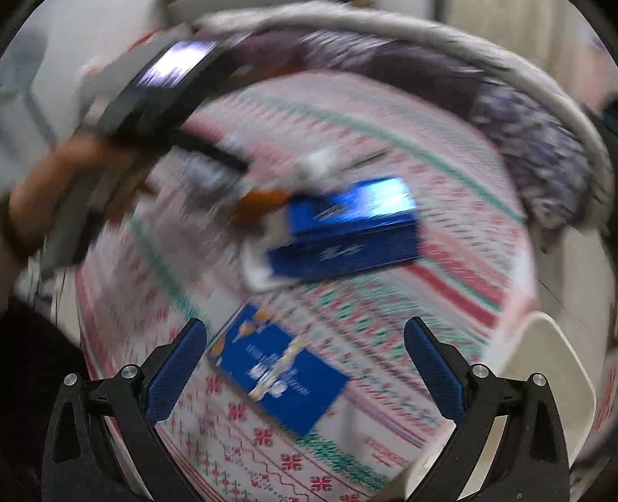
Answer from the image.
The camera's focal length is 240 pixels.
Query: Is the flat blue printed packet at column 281, row 371 nearer the camera than the blue rectangular box at column 346, row 236, or is it the reverse?
Result: Closer: the flat blue printed packet
Query: Pick the nearer of the spot at pixel column 127, row 183 and the spot at pixel column 392, row 288.
Result: The spot at pixel column 127, row 183 is the nearer one.
Query: how far away is the spot at pixel column 252, row 88 from the camera in this shot
In centimeters, please. A rough figure will do.
Result: The depth is 44cm.
Query: Figure out whether the spot at pixel column 457, row 239 or the spot at pixel column 138, row 176 is nearer the camera.
Result: the spot at pixel column 138, row 176
Query: Distance, the blue rectangular box at column 346, row 236 to the spot at pixel column 259, row 360? In centimeters, please. A rough figure will do.
Result: About 11cm, straight-line.
